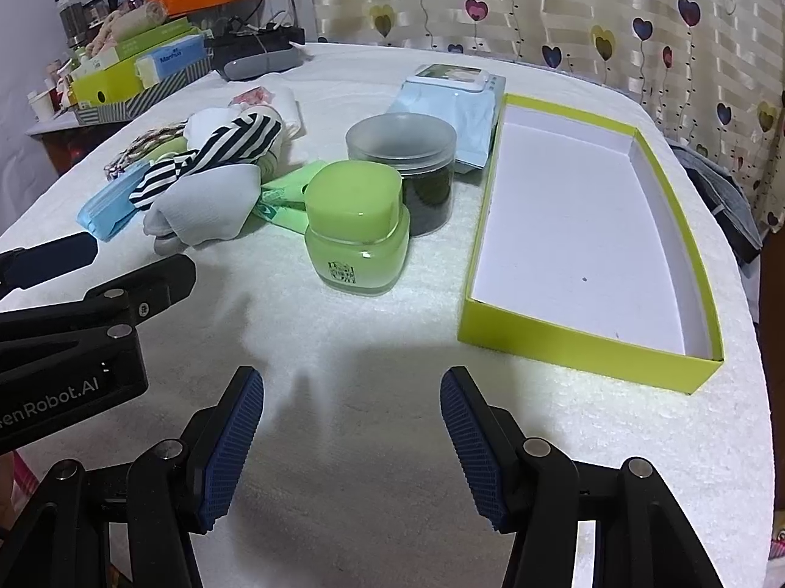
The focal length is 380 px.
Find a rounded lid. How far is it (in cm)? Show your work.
Position in the image: (357, 237)
Endpoints: (304, 200), (400, 202)
Apparent span = sqrt((400 - 304)**2 + (202 - 200)**2) = 96 px
True span ~ 4.7 cm
Distance = focal length * true span / apparent span = 380 * 4.7 / 96 = 18.6 cm
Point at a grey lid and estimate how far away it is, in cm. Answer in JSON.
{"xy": [403, 158], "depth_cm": 19.8}
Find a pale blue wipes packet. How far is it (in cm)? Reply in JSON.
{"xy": [449, 97], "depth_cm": 25.0}
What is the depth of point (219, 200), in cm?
22.9
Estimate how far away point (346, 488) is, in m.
0.140
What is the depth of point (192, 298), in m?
0.221
